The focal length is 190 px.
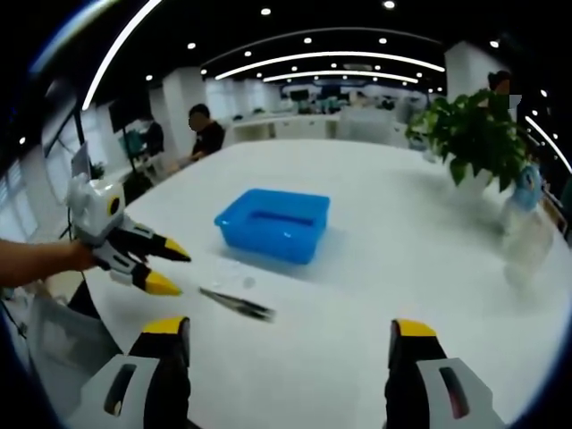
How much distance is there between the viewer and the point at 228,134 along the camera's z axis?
2746 millimetres

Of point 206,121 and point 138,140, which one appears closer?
point 138,140

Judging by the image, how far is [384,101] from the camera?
351.3cm

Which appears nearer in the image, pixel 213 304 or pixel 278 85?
pixel 213 304

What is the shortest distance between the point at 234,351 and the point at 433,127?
629mm

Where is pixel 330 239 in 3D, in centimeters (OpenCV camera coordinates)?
(7.1, 2.2, 31.8)

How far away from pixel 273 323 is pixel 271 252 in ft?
0.375

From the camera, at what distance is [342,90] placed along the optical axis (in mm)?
3703

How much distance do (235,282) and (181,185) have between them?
56.0 centimetres

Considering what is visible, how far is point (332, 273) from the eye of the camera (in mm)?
259

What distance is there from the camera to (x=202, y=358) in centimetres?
16.7

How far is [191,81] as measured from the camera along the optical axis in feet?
7.958

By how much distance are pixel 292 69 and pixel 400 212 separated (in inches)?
216.35

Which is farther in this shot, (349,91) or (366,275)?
(349,91)

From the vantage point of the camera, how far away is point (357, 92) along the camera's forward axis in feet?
11.874

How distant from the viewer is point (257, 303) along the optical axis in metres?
0.232

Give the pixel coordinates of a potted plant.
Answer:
[473,135]

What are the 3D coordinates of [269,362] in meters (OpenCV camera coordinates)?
(-0.021, 0.146, 0.167)
